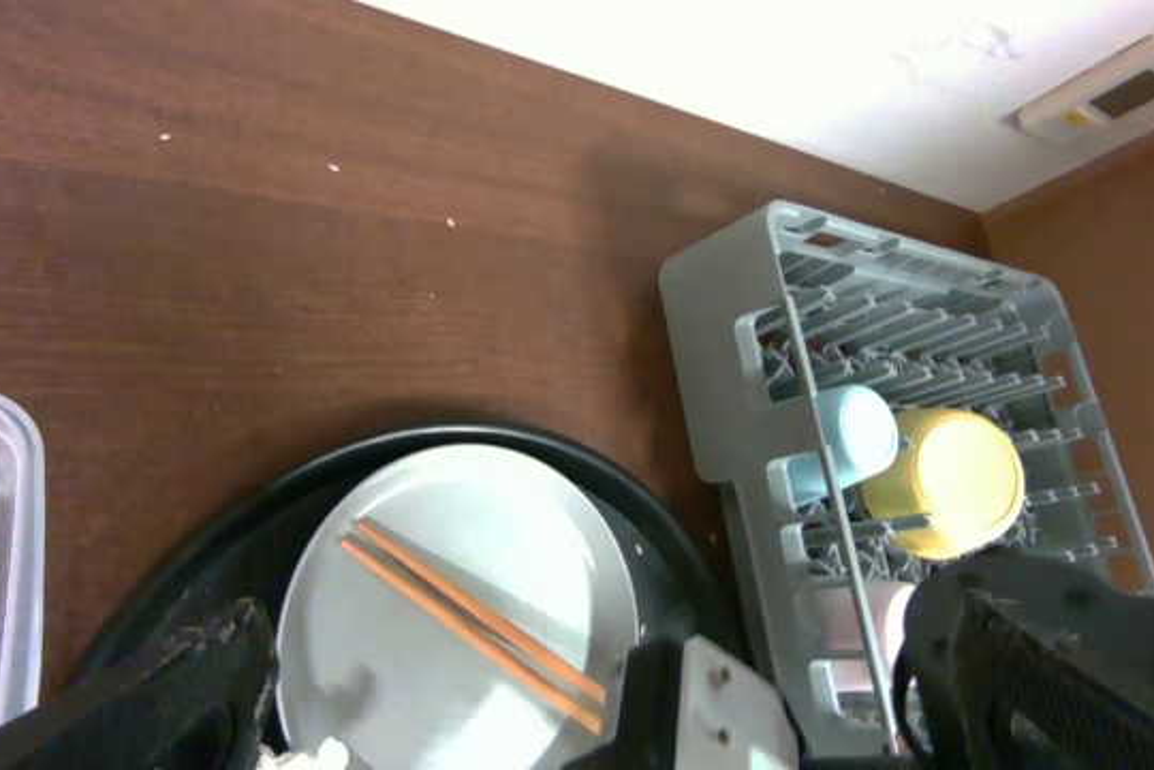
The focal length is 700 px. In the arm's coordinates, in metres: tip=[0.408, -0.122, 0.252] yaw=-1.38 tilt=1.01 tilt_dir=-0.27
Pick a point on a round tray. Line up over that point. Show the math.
Round tray: pixel (238, 559)
Where the gripper would land: (254, 659)
Gap right in the picture ≈ -0.015 m
Gap up in the picture ≈ 0.041 m
Picture right, in the arm's axes = (cos(yaw), sin(yaw)) = (cos(-1.38), sin(-1.38)) = (0.190, -0.982)
Picture up, in the arm's axes = (-sin(yaw), cos(yaw)) = (0.982, 0.190)
Move = gap right × picture right + gap up × picture up = -0.015 × (0.190, -0.982) + 0.041 × (0.982, 0.190) = (0.037, 0.023) m
New position = tip + move = (0.408, -0.122) + (0.037, 0.023) = (0.445, -0.099) m
Length of the move = √(0.037² + 0.023²) = 0.044 m
Already lined up (within 0.02 m)? 0.044 ≥ 0.02, so no
